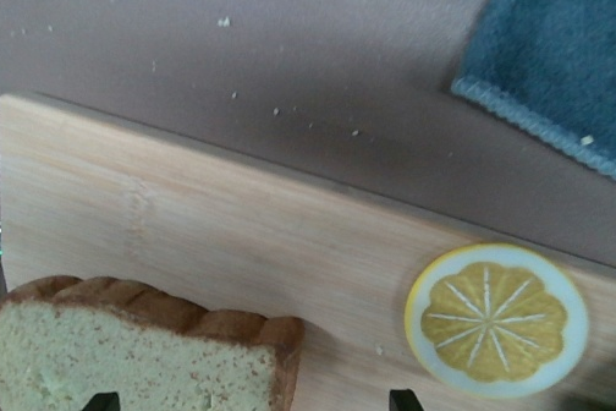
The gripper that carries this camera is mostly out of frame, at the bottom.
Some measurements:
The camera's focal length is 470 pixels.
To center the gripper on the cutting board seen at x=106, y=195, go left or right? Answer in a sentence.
For the cutting board, it's left.

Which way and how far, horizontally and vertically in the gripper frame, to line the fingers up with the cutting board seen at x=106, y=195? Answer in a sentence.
To center the cutting board seen at x=106, y=195 on the tool axis, the gripper moves 6.2 cm to the left and 6.9 cm up.

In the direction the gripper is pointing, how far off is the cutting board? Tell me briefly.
3.5 cm.

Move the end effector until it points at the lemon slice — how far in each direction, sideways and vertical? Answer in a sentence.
It needs 8.1 cm to the right and 3.0 cm up.

